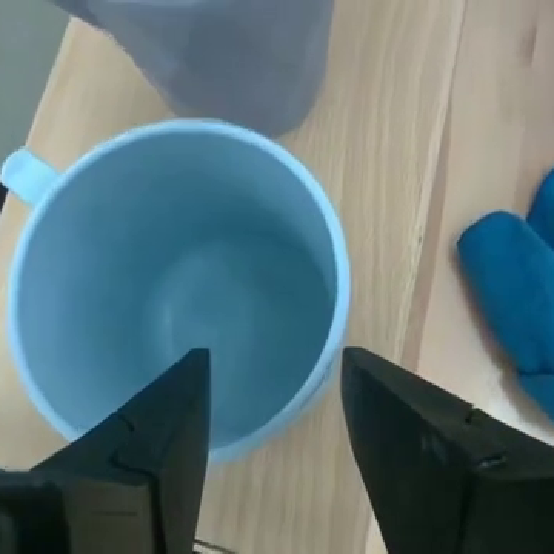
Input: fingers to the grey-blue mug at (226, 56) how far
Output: 10.2 centimetres
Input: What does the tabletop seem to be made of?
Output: Light-coloured wood
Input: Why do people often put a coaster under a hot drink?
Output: A coaster helps protect the table from heat marks and drips.
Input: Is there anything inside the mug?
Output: No, the mug looks empty.
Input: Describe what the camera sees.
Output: A light blue mug sits on a pale wooden surface, with the two black fingers of a gripper reaching in from the bottom. A greyish object is partly in view at the top, and a soft-looking dark blue item lies at the right edge.
